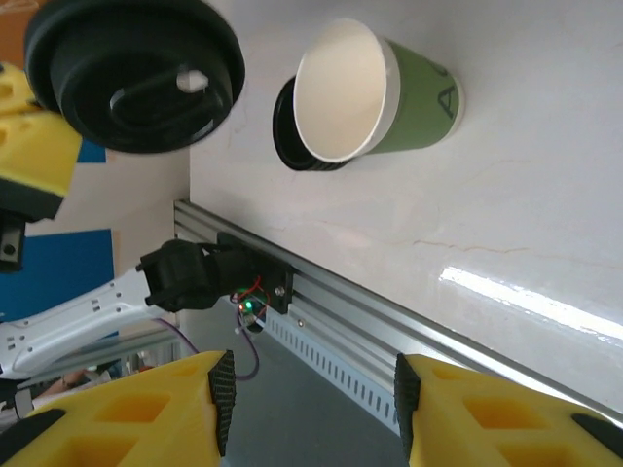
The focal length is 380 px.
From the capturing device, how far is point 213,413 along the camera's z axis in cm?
7.8

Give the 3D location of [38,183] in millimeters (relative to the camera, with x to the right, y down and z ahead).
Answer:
(-123, -23, 172)

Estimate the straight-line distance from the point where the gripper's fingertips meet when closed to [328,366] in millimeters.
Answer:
390

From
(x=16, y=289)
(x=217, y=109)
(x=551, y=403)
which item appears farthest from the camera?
(x=16, y=289)

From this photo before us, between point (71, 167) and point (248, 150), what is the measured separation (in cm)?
37.6

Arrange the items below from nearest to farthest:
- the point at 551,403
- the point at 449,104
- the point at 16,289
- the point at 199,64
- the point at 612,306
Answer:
the point at 551,403
the point at 199,64
the point at 612,306
the point at 449,104
the point at 16,289

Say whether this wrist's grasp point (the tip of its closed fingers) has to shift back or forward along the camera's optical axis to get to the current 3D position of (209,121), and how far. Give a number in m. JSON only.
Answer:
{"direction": "forward", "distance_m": 0.087}

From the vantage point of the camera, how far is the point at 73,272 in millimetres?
704

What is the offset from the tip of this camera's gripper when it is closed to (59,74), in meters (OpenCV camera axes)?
(-0.094, -0.093, 0.046)

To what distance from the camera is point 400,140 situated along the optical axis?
257mm

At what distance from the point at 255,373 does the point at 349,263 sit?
0.298 m

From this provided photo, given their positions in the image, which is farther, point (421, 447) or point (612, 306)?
point (612, 306)

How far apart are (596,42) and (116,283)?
496 mm

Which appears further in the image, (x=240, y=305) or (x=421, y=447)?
(x=240, y=305)

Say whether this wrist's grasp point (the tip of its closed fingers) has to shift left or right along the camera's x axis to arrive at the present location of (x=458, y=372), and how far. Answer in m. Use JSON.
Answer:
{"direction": "right", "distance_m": 0.030}

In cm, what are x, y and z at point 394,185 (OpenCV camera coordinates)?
(7.8, -4.4, 35.2)

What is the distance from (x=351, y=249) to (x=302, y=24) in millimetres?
257

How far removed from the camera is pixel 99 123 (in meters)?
0.161

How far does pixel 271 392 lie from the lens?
580mm

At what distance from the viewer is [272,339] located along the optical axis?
0.558 metres

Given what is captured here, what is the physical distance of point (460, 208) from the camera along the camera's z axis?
30.4 cm

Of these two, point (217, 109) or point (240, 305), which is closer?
point (217, 109)

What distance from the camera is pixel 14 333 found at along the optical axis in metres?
0.442

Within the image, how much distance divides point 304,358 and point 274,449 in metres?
0.204

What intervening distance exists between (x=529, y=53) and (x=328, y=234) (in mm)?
251

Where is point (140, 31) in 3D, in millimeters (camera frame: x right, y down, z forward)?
(-61, -73, 137)

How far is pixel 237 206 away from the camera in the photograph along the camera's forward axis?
0.593m
